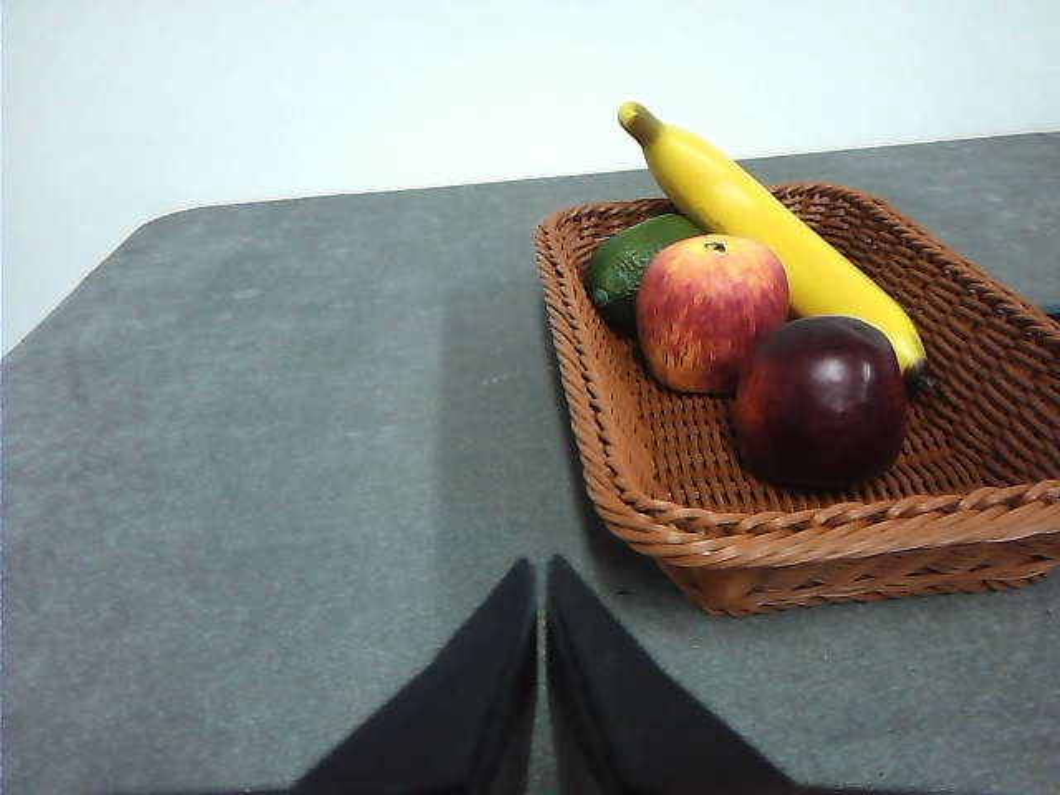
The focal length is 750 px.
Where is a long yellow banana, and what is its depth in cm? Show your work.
Location: (769, 224)
Endpoints: (619, 109), (911, 365)
Size in the image = sqrt((911 - 619)^2 + (365 - 109)^2) = 388 px
True size: about 18.9 cm
Distance from the camera = focal length * true size / size in the image = 750 * 18.9 / 388 = 36.5 cm
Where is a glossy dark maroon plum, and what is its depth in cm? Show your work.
Location: (822, 401)
Endpoints: (732, 404), (905, 404)
Size in the image = 905 - 732 = 173 px
True size: about 6.1 cm
Distance from the camera = focal length * true size / size in the image = 750 * 6.1 / 173 = 26.4 cm
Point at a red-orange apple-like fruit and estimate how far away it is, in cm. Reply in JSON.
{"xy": [711, 310], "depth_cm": 32.3}
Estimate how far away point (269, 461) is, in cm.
35.1
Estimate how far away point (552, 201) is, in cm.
65.1
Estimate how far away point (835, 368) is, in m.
0.26
